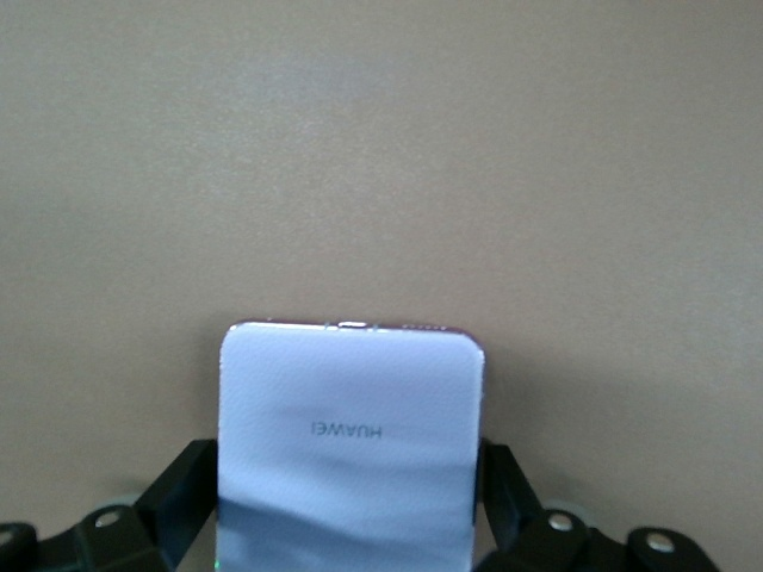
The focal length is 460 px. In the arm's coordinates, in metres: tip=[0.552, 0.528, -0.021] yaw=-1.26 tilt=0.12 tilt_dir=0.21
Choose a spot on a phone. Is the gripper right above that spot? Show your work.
Phone: pixel (352, 442)
Where the gripper would land: (354, 455)
Gap right in the picture ~ 0.001 m
Gap up in the picture ~ 0.016 m
Picture right, in the arm's axes = (cos(yaw), sin(yaw)) = (cos(-1.26), sin(-1.26)) = (0.306, -0.952)
Picture up, in the arm's axes = (-sin(yaw), cos(yaw)) = (0.952, 0.306)
Move = gap right * picture right + gap up * picture up = 0.001 * (0.306, -0.952) + 0.016 * (0.952, 0.306) = (0.016, 0.004) m
Goal = tip + move = (0.552, 0.528) + (0.016, 0.004) = (0.568, 0.532) m
Length of the move = sqrt(0.016**2 + 0.004**2) = 0.016 m
Lined up (within 0.02 m)? 0.016 < 0.02, so yes
